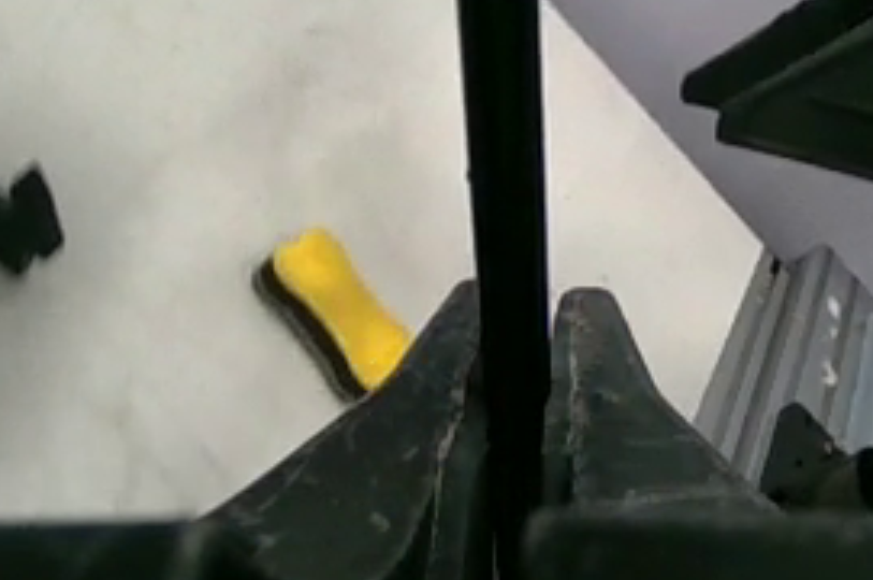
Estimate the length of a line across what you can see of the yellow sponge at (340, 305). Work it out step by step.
True span ≈ 3.3 cm
Endpoints: (303, 337), (364, 285)
Span in the image = √((364 − 303)² + (337 − 285)²) = 80 px
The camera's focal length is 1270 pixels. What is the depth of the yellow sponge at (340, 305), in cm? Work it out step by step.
Depth = focal length × true span / span in the image = 1270 × 3.3 / 80 = 52.4 cm
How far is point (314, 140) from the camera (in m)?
0.592
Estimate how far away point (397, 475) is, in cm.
8.9
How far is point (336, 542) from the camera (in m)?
0.075
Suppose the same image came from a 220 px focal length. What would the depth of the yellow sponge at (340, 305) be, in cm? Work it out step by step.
Depth = focal length × true span / span in the image = 220 × 3.3 / 80 = 9.1 cm
